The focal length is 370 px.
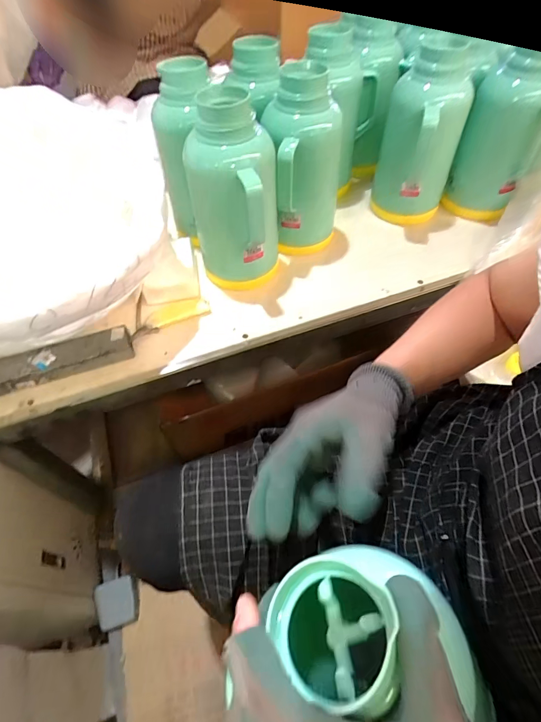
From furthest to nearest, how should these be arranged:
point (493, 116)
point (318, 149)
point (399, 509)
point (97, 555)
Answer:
point (97, 555) > point (493, 116) > point (318, 149) > point (399, 509)

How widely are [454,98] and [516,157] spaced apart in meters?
0.167

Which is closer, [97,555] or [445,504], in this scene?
[445,504]

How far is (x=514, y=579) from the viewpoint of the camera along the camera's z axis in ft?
0.851

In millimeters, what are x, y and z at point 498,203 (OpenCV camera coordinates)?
(429, -296, 703)

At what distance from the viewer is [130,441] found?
41.22 inches

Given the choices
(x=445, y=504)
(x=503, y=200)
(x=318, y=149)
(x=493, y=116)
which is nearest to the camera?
(x=445, y=504)

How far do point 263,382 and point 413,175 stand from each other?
0.627 m

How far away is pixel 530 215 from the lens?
63.4cm

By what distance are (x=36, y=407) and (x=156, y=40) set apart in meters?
1.049

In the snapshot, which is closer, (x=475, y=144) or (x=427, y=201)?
(x=475, y=144)

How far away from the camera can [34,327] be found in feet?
1.359

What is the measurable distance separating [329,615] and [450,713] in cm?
7.0

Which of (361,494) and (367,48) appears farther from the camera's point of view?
(367,48)

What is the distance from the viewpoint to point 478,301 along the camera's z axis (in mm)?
396

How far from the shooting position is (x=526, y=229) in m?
0.637

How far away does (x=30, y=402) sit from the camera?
1.721 feet

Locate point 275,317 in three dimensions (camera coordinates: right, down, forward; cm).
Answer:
(0.8, -7.1, 60.8)

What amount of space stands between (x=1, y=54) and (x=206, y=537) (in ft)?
3.307

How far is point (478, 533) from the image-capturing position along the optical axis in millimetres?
315

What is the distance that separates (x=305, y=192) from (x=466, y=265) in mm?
310

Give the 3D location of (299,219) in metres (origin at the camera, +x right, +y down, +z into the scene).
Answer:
(0.050, -0.245, 0.644)

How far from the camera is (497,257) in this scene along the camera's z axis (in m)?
0.644
